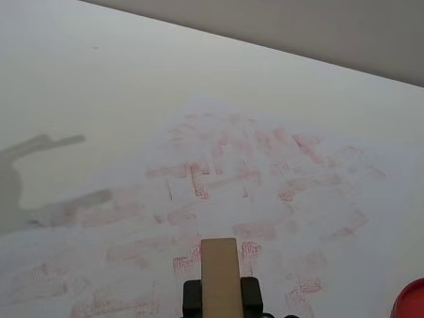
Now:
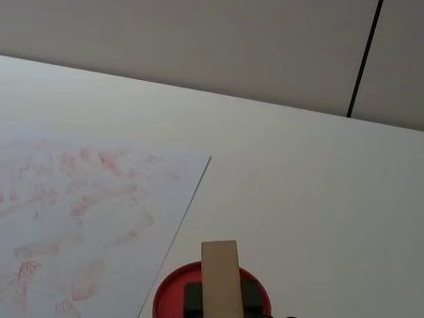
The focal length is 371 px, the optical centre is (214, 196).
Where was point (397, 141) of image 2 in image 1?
out of view
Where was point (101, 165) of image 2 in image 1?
[297, 148]
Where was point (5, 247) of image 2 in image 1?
[222, 222]
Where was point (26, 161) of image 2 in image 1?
[223, 135]
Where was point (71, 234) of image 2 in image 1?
[284, 220]
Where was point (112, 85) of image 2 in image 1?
[288, 63]
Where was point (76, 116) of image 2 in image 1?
[261, 93]
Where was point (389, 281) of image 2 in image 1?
out of view
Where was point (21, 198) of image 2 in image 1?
[226, 172]
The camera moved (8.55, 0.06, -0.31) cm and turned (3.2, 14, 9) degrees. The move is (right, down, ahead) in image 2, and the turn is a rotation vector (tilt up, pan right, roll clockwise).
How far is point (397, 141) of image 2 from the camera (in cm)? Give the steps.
In image 1: out of view, so can't triangulate
Depth ≈ 38.9 cm
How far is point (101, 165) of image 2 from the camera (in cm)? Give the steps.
In image 1: (297, 148)
Lens distortion: small
Corrected for the turn = (297, 148) rotated by (-3.2, -14, -9) degrees = (198, 165)
Disparity in x = 198 - 101 = 97 px
Pixels from centre = 198 - 214 = -16 px
Depth = (focal length · move right - pixels from centre · move ahead) / disparity = (371 · 8.55 - (-16) · (-0.31)) / 97 = (3172.05 - 4.96) / 97 = 3167.09 / 97 = 32.7 cm
